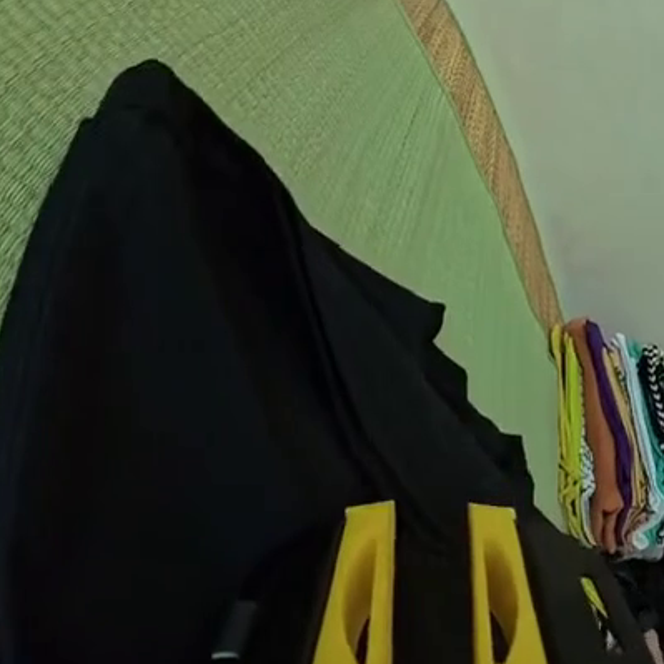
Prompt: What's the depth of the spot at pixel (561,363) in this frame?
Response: 984 mm.

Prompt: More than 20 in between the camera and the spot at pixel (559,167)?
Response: Yes.

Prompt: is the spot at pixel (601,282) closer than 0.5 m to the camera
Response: No.

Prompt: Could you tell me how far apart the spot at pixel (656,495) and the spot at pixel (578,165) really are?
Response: 692 mm.

